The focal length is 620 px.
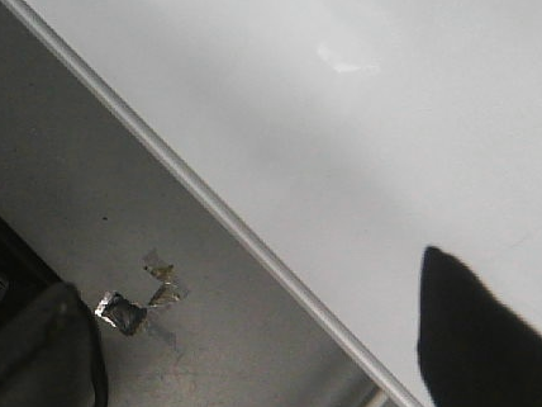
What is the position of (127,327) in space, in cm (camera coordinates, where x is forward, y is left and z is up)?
(105.6, 24.1, -20.6)

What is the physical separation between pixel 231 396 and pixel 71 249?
0.365 m

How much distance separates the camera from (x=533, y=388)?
0.258 feet

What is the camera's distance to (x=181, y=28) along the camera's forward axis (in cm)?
36.2

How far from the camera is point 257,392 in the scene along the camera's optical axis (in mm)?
1084

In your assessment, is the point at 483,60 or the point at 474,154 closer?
the point at 483,60

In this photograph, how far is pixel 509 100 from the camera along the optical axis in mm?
283

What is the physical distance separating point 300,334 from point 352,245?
0.736 m

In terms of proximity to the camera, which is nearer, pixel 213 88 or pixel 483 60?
pixel 483 60

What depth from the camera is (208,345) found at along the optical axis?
1077mm

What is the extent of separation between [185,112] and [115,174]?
705 mm

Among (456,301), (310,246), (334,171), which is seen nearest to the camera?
(456,301)

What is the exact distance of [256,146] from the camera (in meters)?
0.385

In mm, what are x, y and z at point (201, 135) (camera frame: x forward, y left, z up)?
(406, 45, 45)

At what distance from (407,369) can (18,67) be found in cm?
89.4

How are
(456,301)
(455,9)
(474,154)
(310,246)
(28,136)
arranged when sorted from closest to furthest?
1. (456,301)
2. (455,9)
3. (474,154)
4. (310,246)
5. (28,136)

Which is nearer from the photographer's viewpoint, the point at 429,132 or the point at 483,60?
the point at 483,60

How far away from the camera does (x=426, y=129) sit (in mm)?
314

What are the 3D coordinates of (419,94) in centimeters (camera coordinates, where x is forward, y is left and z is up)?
(30.4, -7.2, 5.3)

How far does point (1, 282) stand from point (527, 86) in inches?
31.16

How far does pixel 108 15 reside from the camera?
38.7 cm

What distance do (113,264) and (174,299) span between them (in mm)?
120

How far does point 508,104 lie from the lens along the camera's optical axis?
0.935ft
